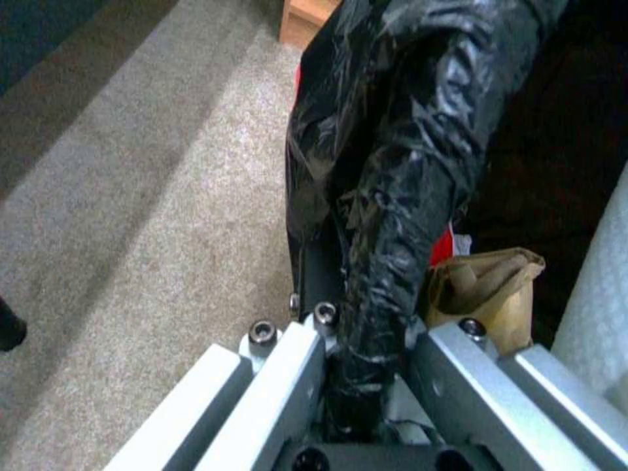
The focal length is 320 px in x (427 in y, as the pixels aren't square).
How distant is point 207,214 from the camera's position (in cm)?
45.6

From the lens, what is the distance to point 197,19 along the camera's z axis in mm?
659

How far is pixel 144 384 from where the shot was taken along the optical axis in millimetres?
339

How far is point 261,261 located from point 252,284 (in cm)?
3.1

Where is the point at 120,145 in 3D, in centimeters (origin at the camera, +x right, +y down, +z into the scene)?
(-28.8, -9.9, 47.2)

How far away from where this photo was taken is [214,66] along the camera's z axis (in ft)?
1.99

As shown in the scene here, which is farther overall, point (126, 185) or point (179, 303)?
point (126, 185)

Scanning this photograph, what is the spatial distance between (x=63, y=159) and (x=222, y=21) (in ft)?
1.27

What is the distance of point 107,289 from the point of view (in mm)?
374

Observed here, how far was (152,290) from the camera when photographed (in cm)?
38.7

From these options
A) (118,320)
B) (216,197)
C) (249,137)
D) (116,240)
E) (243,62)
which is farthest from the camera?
(243,62)

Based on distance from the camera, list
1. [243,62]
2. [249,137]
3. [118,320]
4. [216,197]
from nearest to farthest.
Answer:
[118,320]
[216,197]
[249,137]
[243,62]

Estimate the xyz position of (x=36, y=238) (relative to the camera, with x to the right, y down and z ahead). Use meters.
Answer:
(-0.334, 0.004, 0.380)

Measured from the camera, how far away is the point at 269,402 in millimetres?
70

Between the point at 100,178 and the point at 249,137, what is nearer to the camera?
the point at 100,178

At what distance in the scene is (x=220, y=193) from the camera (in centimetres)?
47.8

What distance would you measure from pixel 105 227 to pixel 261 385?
42.2 centimetres

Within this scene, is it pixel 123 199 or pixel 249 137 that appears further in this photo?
pixel 249 137

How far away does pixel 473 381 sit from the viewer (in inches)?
2.90

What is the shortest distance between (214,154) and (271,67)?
0.739 ft

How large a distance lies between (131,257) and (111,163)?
12.8cm

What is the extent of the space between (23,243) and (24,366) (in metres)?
0.12

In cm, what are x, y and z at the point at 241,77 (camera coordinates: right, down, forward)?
(-13.9, -22.7, 61.5)
